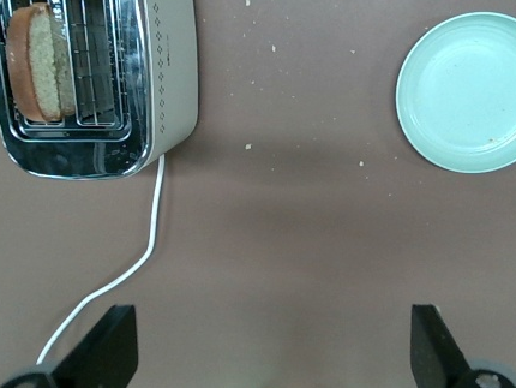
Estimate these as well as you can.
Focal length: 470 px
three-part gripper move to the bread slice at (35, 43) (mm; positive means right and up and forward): [-220, 122, 240]
